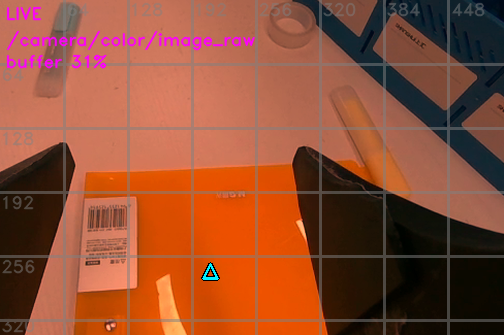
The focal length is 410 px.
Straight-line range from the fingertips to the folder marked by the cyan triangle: 189 mm.
